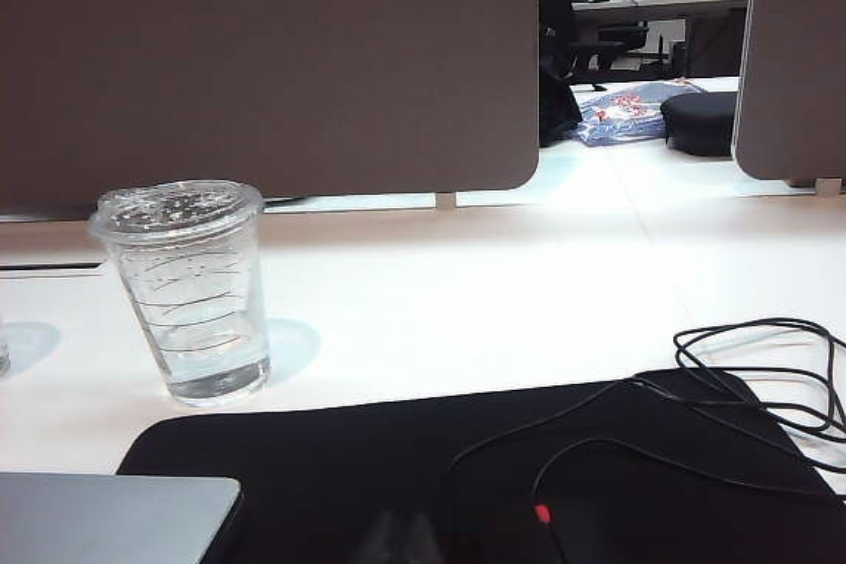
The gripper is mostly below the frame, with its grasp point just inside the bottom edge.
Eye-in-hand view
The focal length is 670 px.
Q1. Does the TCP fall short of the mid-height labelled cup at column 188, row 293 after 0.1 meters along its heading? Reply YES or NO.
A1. YES

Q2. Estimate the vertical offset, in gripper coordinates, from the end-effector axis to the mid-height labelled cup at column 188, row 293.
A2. Down: 0.123 meters

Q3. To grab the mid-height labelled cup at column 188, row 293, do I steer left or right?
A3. Left!

